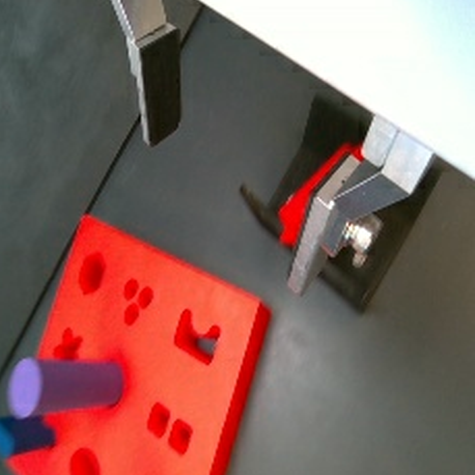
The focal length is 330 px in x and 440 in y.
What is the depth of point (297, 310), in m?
0.317
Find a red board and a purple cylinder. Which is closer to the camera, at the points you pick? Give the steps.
Red board: at (166, 446), depth ≈ 29.4 cm
Purple cylinder: at (36, 386), depth ≈ 23.7 cm
Compare the depths: 23.7 < 29.4
Closer to the camera: purple cylinder
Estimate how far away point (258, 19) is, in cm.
8.5
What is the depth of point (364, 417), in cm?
27.8
